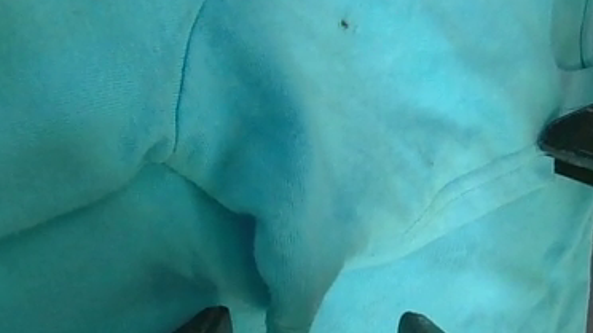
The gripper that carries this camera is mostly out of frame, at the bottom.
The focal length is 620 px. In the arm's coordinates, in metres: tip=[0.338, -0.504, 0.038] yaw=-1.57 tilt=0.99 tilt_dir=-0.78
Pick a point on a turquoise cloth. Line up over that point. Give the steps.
Turquoise cloth: pixel (121, 99)
Where the gripper would land: (304, 327)
Error right in the image ≈ -0.039 m
Error up in the image ≈ 0.053 m
Image right, in the arm's axes = (cos(yaw), sin(yaw)) = (cos(-1.57), sin(-1.57)) = (0.001, -1.000)
Image up, in the arm's axes = (-sin(yaw), cos(yaw)) = (1.000, 0.001)
Move = error right · image right + error up · image up = -0.039 · (0.001, -1.000) + 0.053 · (1.000, 0.001) = (0.053, 0.039) m
Target = tip + move = (0.338, -0.504) + (0.053, 0.039) = (0.391, -0.465) m
Distance to move = √(0.053² + 0.039²) = 0.066 m
Lined up before moving (within 0.02 m)? 0.066 ≥ 0.02, so no
